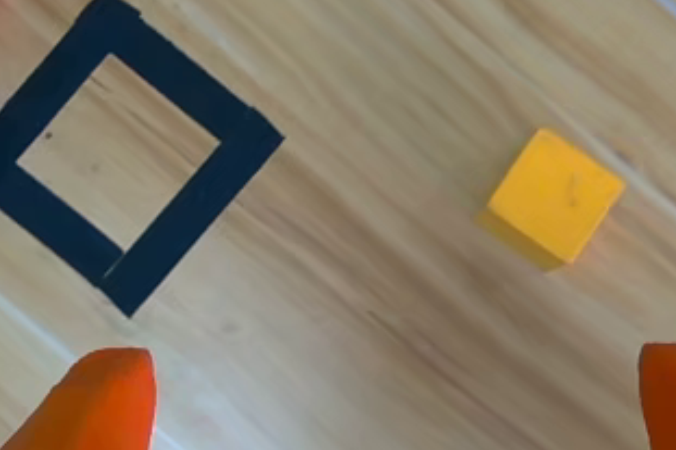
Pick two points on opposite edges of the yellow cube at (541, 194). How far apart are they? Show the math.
Actual span ≈ 4.2 cm
Edge pixels: (506, 169), (595, 233)
Apparent span = √((595 - 506)² + (233 - 169)²) = 110 px
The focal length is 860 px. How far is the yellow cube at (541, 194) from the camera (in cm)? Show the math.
Distance from the camera = focal length · actual span / apparent span = 860 · 4.2 / 110 = 32.8 cm
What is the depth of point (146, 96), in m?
0.367
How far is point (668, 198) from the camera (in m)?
0.371
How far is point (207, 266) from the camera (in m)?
0.366
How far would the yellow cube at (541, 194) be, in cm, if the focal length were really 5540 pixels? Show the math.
Distance from the camera = focal length · actual span / apparent span = 5540 · 4.2 / 110 = 211.5 cm
